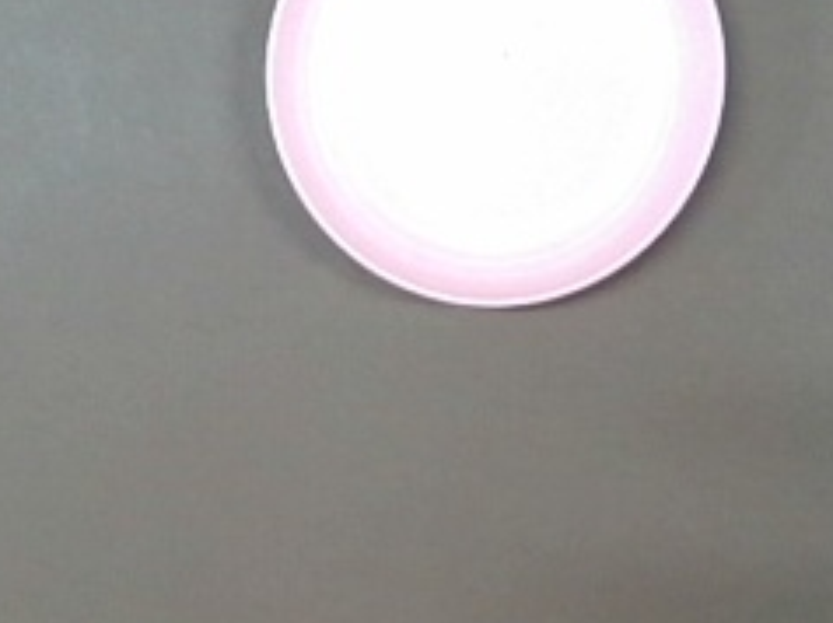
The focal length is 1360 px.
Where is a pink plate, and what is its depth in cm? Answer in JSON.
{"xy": [495, 78], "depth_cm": 60.1}
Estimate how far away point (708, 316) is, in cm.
62.0
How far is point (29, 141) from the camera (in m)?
0.617
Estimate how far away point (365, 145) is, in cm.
60.4
